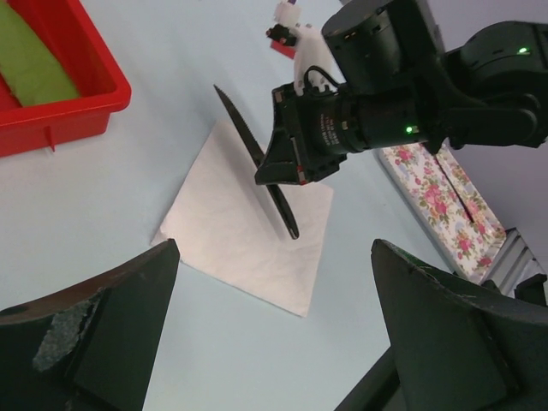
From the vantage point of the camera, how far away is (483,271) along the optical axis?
604mm

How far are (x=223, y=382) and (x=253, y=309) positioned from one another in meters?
0.079

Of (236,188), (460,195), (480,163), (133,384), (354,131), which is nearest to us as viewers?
(133,384)

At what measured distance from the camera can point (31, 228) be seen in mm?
303

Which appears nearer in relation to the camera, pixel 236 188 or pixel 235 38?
pixel 236 188

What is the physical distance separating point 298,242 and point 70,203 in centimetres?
26.3

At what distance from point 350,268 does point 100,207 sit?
0.322 metres

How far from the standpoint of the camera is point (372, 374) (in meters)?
0.417

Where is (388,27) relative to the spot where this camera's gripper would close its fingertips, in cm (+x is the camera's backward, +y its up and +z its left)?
(-7.1, 13.7, -7.6)

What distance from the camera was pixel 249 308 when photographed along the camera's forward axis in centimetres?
37.4

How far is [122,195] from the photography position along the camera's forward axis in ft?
1.163

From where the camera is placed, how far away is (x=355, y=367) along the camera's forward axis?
410 millimetres

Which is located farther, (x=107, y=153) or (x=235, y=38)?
(x=235, y=38)

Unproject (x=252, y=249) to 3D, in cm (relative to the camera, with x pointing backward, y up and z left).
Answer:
(-40.4, -5.0, 3.0)

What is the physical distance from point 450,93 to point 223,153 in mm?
283

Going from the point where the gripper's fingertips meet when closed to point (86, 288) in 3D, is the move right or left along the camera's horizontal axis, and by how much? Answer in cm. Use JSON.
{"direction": "left", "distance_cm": 5.1}

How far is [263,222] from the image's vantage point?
0.427 meters

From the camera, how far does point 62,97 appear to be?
341 millimetres

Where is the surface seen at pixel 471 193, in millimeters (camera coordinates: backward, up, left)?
(-705, 30, -413)

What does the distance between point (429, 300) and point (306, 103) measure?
0.841ft

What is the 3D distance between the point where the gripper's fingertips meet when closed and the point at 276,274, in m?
0.265

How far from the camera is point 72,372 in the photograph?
0.073m

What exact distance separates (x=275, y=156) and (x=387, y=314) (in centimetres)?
26.8

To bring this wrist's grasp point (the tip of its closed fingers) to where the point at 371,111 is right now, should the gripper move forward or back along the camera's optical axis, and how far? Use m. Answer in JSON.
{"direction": "forward", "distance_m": 0.127}

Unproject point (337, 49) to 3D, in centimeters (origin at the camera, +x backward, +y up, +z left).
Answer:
(-23.7, 11.3, -4.3)

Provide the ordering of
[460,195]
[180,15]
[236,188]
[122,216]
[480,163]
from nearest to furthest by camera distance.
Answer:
[122,216] < [236,188] < [180,15] < [460,195] < [480,163]

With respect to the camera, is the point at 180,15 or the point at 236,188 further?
the point at 180,15
